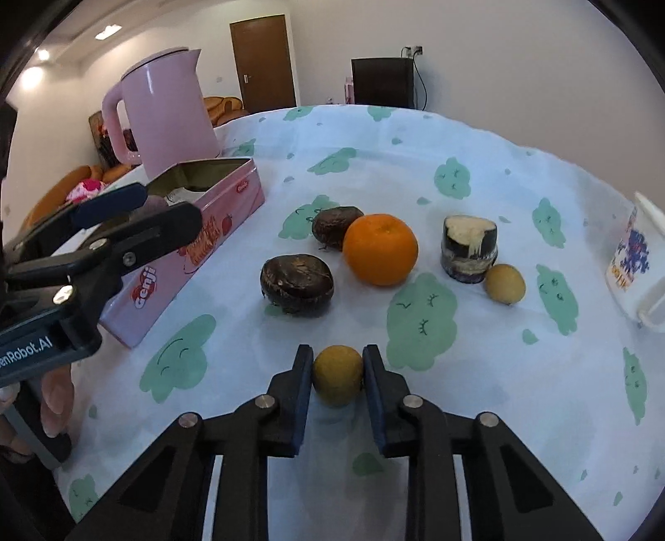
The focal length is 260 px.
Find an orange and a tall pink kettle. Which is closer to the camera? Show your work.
Orange: pixel (379, 246), depth ≈ 14.2 cm
Tall pink kettle: pixel (156, 110), depth ≈ 23.0 cm
Compare the depths: 14.2 < 23.0
Answer: orange
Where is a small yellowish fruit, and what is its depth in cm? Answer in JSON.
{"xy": [338, 365], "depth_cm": 10.7}
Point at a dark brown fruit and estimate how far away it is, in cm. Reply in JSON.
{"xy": [331, 224], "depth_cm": 17.3}
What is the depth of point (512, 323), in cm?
13.4
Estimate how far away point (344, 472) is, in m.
0.093
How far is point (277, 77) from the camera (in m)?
2.971
